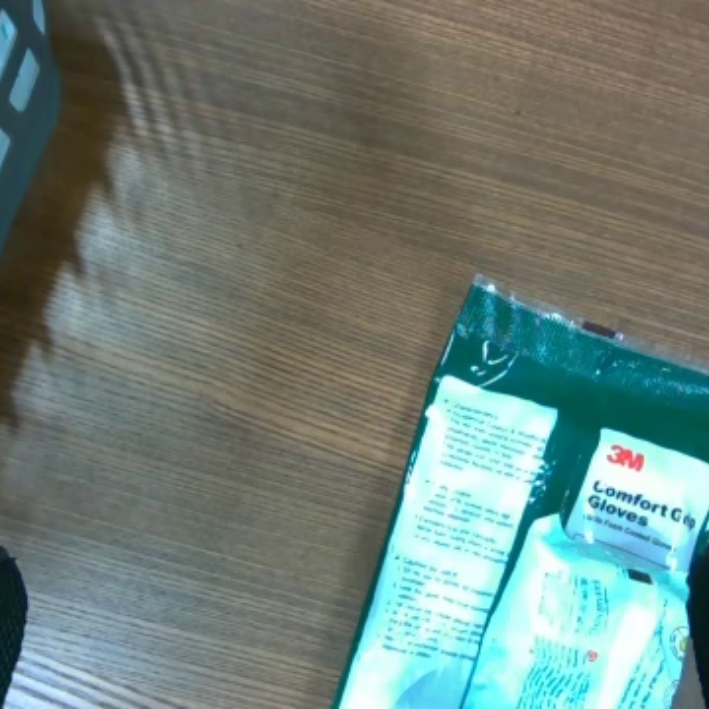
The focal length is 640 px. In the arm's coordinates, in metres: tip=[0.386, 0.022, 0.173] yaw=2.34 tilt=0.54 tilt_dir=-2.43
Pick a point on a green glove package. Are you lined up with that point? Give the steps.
Green glove package: pixel (574, 455)
Spot straight below the gripper: (339, 469)
Gap right in the image ≈ 0.100 m
Gap up in the image ≈ 0.008 m
Image right, in the arm's axes = (cos(yaw), sin(yaw)) = (cos(2.34), sin(2.34)) = (-0.696, 0.718)
Image up, in the arm's axes = (-sin(yaw), cos(yaw)) = (-0.718, -0.696)
Move = gap right * image right + gap up * image up = 0.100 * (-0.696, 0.718) + 0.008 * (-0.718, -0.696) = (-0.075, 0.066) m
Goal = tip + move = (0.386, 0.022) + (-0.075, 0.066) = (0.311, 0.088) m
Distance to move = sqrt((-0.075)^2 + 0.066^2) = 0.100 m
Lined up (within 0.02 m)? 0.100 >= 0.02, so no
